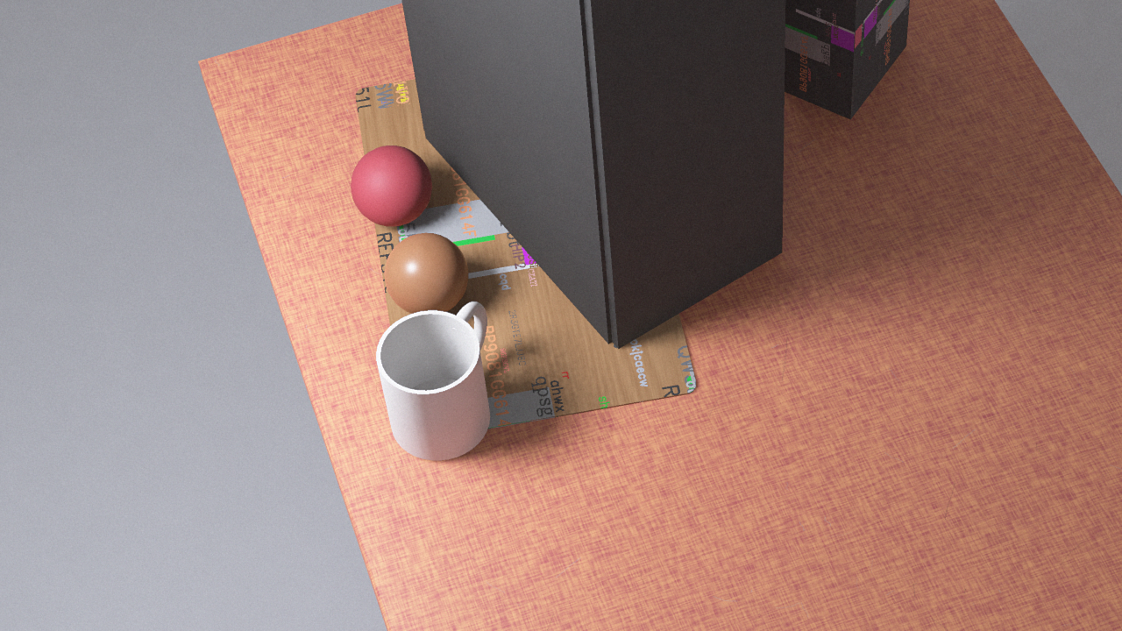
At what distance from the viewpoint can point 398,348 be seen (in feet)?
5.794

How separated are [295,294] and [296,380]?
0.801 metres

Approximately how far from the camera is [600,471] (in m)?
1.761

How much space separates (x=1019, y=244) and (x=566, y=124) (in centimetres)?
42.4

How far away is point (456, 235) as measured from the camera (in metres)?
1.911

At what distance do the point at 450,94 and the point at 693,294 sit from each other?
25.2 cm

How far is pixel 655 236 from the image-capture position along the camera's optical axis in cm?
175.3

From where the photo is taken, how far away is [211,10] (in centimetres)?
305.5

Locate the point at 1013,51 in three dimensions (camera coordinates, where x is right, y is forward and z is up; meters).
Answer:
(0.389, 1.996, 0.227)

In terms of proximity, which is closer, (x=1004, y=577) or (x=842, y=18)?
(x=1004, y=577)

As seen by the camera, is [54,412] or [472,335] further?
[54,412]

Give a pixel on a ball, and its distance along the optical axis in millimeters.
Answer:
(391, 186), 1870 millimeters

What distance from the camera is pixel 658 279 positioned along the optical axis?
1795 mm

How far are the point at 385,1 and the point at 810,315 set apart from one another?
134.4 centimetres

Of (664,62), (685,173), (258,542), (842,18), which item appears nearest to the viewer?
(664,62)

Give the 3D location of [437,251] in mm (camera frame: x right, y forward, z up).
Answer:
(-96, 1818, 50)

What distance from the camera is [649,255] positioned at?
176.6cm

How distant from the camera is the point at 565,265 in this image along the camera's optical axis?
71.91 inches
